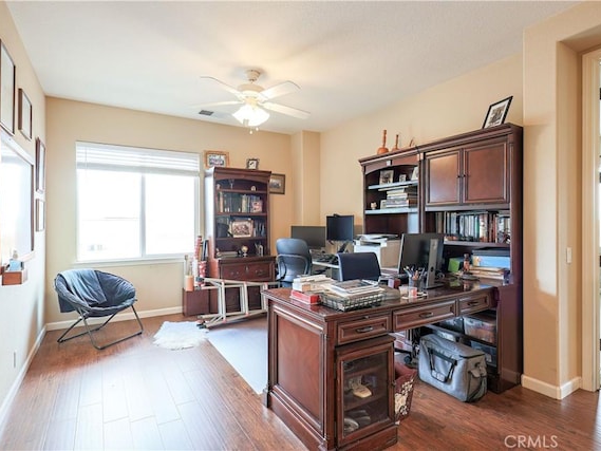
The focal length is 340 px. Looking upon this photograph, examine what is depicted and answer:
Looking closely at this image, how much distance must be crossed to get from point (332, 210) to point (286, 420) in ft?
11.7

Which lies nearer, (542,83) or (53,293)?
(542,83)

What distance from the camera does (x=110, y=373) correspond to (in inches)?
117

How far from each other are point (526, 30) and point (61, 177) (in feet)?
16.5

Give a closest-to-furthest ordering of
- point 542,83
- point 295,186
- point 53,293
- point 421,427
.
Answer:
1. point 421,427
2. point 542,83
3. point 53,293
4. point 295,186

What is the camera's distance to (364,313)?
1.95 m

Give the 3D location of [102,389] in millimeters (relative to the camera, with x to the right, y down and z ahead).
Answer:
(-1546, 1282, 2678)

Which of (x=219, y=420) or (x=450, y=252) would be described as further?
(x=450, y=252)

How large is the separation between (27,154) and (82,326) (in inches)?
90.9

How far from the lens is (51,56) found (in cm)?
308

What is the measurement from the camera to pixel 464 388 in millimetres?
2424

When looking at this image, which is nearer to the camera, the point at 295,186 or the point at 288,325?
the point at 288,325

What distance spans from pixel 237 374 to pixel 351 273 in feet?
4.36

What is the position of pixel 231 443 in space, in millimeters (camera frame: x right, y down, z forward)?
(-406, 1287, 2020)

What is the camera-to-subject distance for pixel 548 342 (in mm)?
2553

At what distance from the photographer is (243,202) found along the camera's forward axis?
5.20 m

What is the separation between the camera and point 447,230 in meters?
3.41

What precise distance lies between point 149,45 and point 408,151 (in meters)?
2.61

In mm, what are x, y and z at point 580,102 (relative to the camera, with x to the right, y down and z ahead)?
(2176, -952, 2637)

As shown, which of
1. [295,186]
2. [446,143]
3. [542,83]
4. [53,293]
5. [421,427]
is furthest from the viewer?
[295,186]

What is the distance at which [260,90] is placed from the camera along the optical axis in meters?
3.13

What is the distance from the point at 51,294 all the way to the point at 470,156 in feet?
15.8

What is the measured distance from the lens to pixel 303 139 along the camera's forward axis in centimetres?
552
